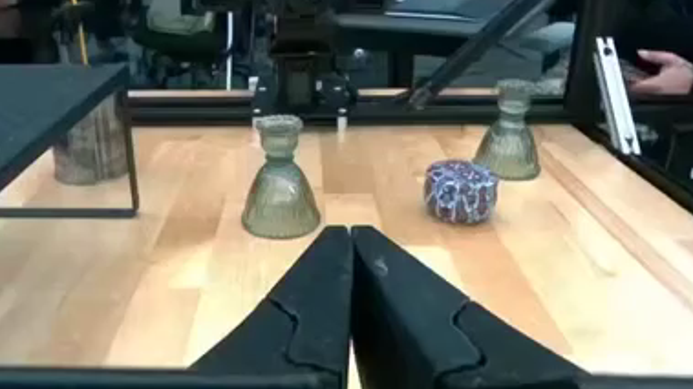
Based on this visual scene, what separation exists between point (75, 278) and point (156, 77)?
11.000 ft

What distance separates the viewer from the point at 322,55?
705mm

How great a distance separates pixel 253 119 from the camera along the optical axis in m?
0.76

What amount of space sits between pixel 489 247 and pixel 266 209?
0.604ft

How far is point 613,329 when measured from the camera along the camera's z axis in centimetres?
40.2

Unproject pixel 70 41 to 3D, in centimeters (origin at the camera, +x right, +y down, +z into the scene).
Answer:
(-122.5, -67.8, 247.2)

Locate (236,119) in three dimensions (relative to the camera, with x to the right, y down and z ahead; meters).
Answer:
(-0.147, -0.100, 0.775)

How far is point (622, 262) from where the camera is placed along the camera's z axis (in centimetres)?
48.3

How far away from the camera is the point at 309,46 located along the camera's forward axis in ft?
2.28

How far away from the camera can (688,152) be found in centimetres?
80.5

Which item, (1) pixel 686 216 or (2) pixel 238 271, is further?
(1) pixel 686 216

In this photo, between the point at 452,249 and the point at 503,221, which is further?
the point at 503,221

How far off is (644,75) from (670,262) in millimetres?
507

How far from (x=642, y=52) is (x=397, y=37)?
0.43 meters

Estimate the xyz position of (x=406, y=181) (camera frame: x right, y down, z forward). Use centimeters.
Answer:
(5.9, -1.4, 61.0)

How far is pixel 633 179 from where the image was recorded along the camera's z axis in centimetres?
63.7

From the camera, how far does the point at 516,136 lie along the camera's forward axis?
0.63 meters

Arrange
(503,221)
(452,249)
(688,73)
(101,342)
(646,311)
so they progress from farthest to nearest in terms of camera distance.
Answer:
1. (688,73)
2. (503,221)
3. (452,249)
4. (646,311)
5. (101,342)

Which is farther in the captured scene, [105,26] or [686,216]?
[105,26]

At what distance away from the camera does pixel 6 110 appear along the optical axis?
34.0 cm

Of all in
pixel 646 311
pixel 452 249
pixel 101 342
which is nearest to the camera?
pixel 101 342
